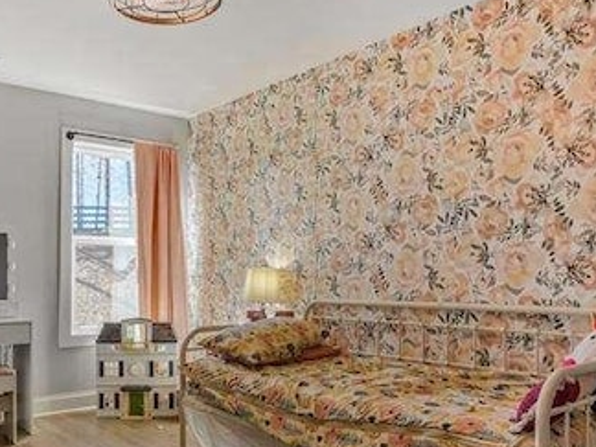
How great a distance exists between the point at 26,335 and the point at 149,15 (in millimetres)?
2168

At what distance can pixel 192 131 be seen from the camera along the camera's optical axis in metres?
5.06

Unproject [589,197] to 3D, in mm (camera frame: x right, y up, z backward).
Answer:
(1229, 97, -2760)

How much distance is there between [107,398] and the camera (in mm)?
4030

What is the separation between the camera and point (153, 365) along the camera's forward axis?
13.6 ft

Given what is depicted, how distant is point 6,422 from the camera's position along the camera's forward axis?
11.2 ft

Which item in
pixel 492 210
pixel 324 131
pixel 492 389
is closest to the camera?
pixel 492 389

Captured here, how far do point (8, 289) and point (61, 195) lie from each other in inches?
32.5

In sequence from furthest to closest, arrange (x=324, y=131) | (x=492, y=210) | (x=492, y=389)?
(x=324, y=131) → (x=492, y=210) → (x=492, y=389)

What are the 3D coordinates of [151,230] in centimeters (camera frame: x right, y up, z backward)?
(-118, -6, -463)

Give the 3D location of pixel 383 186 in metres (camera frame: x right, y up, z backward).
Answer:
(0.47, 0.20, -3.54)

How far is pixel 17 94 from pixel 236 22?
1880 mm

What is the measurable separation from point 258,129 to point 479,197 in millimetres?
1830

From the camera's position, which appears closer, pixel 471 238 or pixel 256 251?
pixel 471 238

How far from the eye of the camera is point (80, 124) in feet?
14.5

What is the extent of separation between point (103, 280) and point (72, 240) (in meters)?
0.42

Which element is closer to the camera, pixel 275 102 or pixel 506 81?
pixel 506 81

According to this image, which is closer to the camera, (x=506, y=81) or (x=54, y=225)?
(x=506, y=81)

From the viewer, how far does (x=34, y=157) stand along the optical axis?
13.7 feet

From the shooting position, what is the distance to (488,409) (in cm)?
223

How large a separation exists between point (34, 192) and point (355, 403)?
2.96 m

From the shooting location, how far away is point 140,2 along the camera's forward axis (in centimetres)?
256

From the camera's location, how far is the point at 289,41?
3.58m
